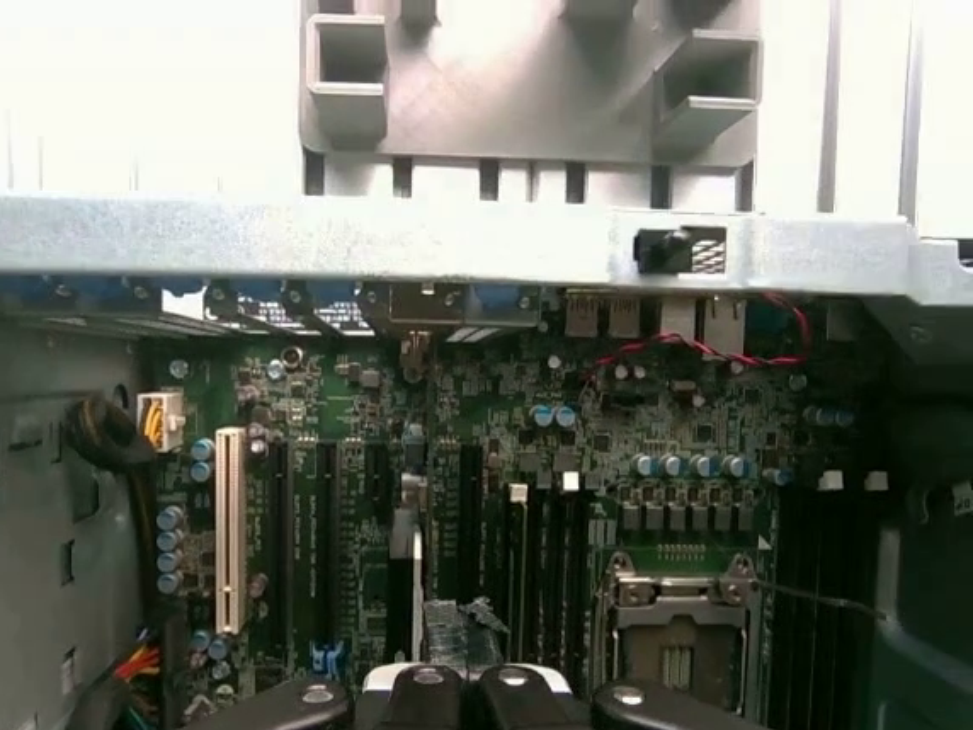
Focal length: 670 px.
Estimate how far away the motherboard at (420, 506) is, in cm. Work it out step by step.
Physical size ≈ 27.2 cm
Endpoints: (160, 506), (778, 506)
Size in the image = 778 - 160 = 618 px
Depth = focal length * physical size / size in the image = 670 * 27.2 / 618 = 29.5 cm
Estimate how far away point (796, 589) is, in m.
0.300
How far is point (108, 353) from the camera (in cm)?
25.7
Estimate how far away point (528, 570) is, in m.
0.291
